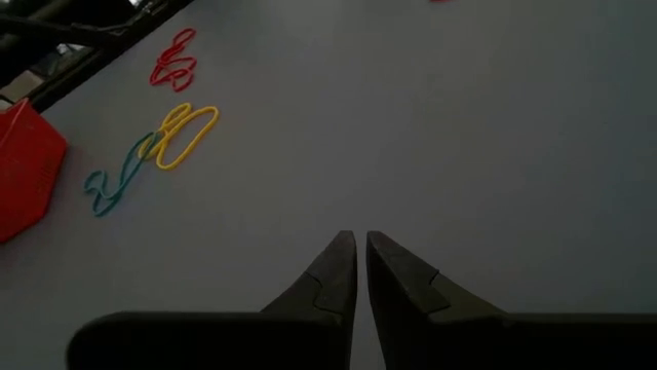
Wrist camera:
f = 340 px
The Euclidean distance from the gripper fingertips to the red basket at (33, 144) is 39 centimeters.
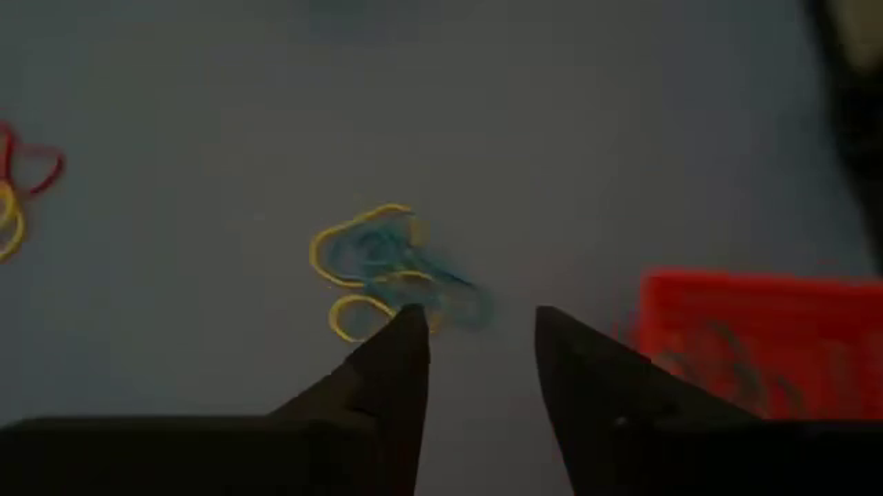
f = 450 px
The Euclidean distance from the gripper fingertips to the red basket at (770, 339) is 20 centimeters.
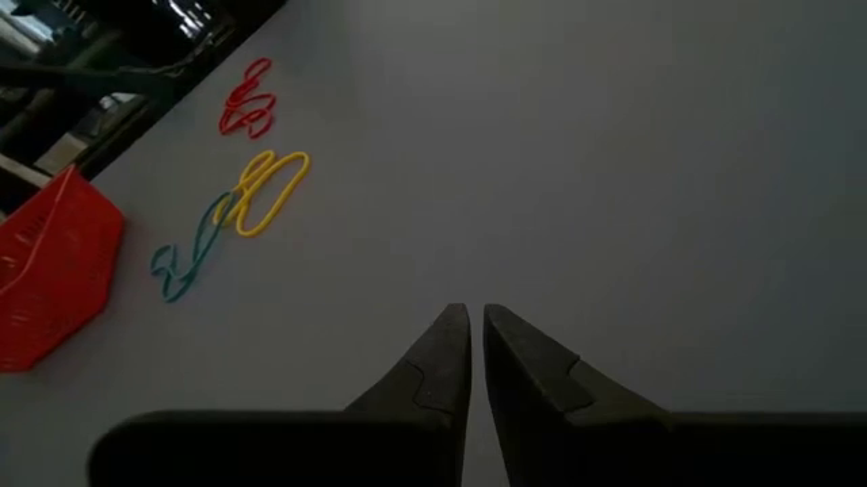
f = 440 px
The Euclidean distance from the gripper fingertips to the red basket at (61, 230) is 36 centimeters.
